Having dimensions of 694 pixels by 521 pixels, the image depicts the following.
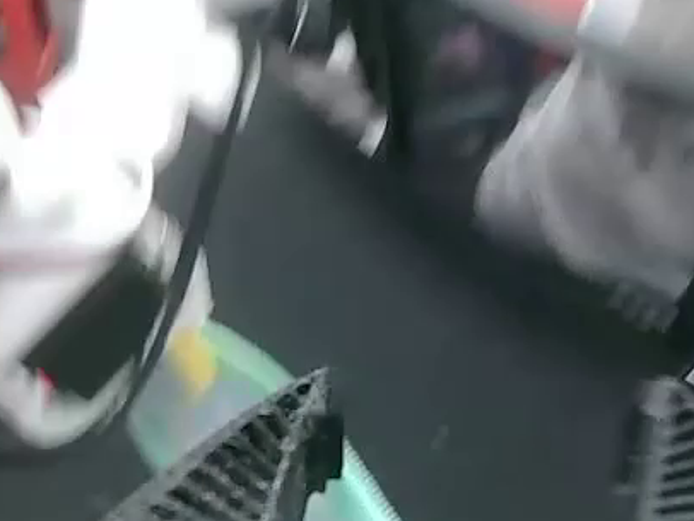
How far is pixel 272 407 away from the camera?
11.4 cm

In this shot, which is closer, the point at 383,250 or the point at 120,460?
the point at 120,460

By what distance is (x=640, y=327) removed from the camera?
1.774 feet

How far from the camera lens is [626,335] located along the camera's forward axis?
20.91 inches

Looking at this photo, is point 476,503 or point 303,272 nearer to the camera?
point 476,503

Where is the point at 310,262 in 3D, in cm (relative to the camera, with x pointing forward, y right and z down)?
(54.9, -2.6, 0.1)

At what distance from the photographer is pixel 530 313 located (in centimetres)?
53.6

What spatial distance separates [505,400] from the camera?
0.47 metres

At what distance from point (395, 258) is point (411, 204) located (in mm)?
72

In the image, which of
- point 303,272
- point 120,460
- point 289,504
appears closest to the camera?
point 289,504

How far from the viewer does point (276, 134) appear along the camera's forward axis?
2.200ft

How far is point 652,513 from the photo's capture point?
0.293ft

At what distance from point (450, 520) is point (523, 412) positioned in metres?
0.09

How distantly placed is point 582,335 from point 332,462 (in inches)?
17.13

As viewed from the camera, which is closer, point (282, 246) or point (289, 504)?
point (289, 504)

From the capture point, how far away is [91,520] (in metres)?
0.39

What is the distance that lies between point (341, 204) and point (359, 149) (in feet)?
0.27

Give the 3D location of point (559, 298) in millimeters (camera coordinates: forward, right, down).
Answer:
(552, 154, 27)

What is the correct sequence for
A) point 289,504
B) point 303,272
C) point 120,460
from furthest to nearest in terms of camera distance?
point 303,272 > point 120,460 > point 289,504

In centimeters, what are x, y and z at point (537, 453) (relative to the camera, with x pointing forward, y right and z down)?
(44.8, 11.1, 11.3)

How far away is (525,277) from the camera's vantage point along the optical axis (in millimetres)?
565

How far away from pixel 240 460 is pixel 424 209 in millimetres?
522

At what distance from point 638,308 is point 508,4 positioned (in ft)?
0.77
